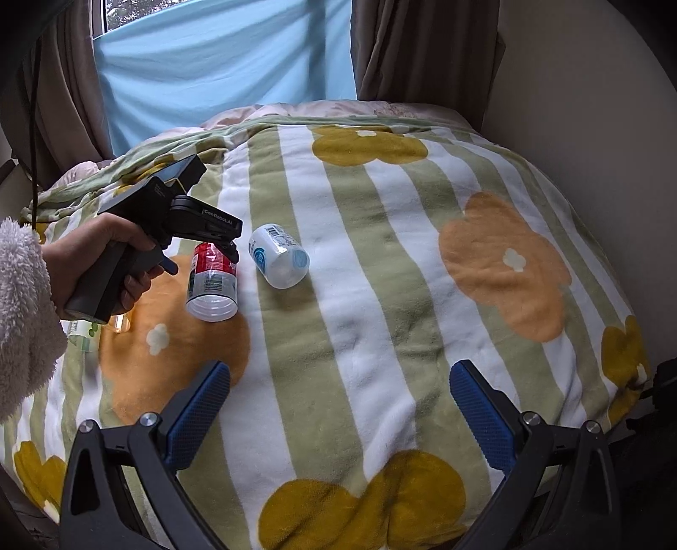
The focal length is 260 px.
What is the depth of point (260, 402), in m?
0.251
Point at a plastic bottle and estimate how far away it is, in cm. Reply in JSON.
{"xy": [280, 258], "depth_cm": 29.5}
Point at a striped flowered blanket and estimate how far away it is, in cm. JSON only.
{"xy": [445, 251], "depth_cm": 36.1}
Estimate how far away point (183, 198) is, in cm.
19.0
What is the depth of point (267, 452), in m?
0.221
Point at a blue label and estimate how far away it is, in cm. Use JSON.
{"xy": [259, 257], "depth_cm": 30.5}
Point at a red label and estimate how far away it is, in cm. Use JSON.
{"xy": [210, 258], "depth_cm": 28.1}
